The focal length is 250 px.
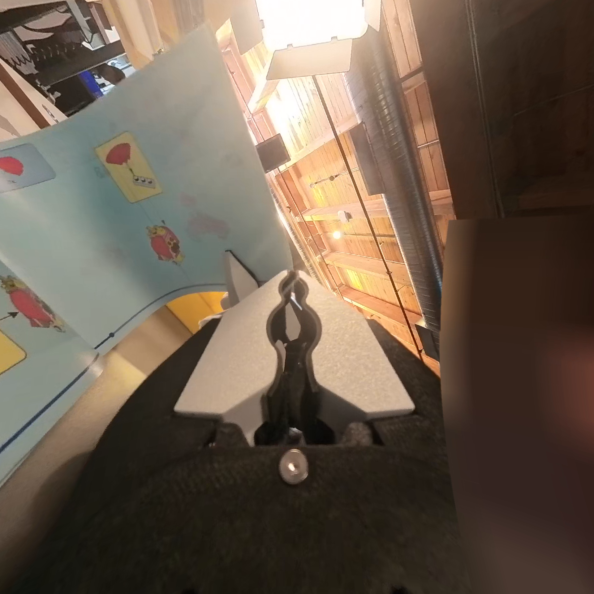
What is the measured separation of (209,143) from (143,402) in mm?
118

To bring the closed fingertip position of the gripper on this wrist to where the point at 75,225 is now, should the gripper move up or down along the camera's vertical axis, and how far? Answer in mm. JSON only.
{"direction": "up", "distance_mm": 27}

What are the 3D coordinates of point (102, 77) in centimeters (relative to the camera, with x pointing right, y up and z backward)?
(-245.8, 277.5, -315.6)

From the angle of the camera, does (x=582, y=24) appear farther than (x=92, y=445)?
Yes

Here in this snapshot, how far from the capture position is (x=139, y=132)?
0.410ft

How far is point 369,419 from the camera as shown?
0.06m

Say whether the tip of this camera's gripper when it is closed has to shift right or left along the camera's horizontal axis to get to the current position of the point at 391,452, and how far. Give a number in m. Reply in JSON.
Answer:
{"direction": "right", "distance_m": 0.020}

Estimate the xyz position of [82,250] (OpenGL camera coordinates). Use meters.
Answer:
(-0.131, 0.028, -0.152)

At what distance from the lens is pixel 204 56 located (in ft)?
0.34

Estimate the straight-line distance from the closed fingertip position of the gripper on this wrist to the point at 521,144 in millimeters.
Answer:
3074

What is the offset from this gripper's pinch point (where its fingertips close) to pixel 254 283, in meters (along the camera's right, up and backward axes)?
(-0.029, -0.006, -0.014)

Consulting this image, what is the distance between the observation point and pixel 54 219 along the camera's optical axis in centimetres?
14.1

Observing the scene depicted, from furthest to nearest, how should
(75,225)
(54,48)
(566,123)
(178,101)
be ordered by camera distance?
1. (54,48)
2. (566,123)
3. (75,225)
4. (178,101)

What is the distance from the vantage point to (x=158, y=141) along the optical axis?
12.6 centimetres

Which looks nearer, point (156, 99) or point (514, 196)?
point (156, 99)

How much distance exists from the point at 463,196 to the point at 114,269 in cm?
285.5

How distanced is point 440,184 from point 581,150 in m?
1.23

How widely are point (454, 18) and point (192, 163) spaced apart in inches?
105.39

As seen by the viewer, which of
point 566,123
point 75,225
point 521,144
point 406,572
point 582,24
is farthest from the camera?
point 521,144

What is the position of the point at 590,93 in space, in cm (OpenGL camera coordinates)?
(200.3, 138.6, -170.1)

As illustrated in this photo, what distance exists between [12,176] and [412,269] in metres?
3.26

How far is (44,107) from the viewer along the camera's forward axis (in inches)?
17.17

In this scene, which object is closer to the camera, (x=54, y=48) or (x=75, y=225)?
(x=75, y=225)

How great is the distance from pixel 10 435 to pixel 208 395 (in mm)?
76

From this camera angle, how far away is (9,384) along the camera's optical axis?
0.293ft

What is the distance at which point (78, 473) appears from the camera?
107mm

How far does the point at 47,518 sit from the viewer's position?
8.7cm
